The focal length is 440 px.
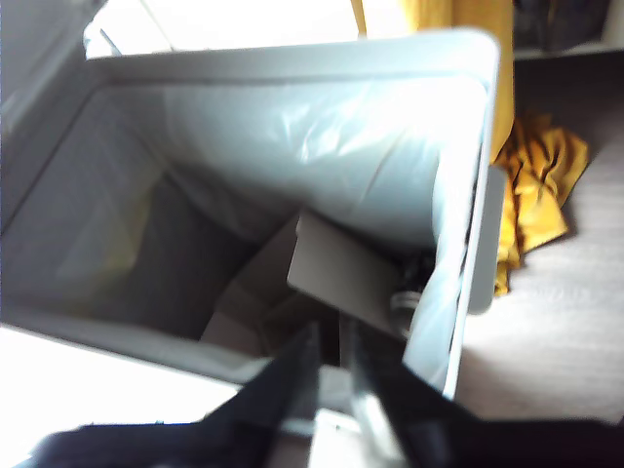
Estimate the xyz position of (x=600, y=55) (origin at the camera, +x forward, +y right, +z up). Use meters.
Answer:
(1.056, 0.661, 0.449)

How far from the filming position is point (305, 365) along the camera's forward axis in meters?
0.103

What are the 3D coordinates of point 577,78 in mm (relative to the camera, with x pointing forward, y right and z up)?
(1042, 598, 387)

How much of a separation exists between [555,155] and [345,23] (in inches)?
21.32

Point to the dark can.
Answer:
(409, 291)

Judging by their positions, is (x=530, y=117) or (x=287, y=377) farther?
(x=530, y=117)

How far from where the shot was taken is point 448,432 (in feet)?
0.183

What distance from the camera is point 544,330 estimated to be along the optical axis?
0.800m

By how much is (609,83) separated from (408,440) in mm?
1205

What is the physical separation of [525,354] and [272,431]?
2.696 ft

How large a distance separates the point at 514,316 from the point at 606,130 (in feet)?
1.565

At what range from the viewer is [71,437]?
5.6 centimetres

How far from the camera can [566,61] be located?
1.075m

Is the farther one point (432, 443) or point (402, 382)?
point (402, 382)

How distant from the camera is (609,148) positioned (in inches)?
36.82

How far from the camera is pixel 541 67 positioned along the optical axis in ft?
3.574

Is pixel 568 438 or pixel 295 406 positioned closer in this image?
pixel 568 438

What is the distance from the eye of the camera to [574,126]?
3.232 ft
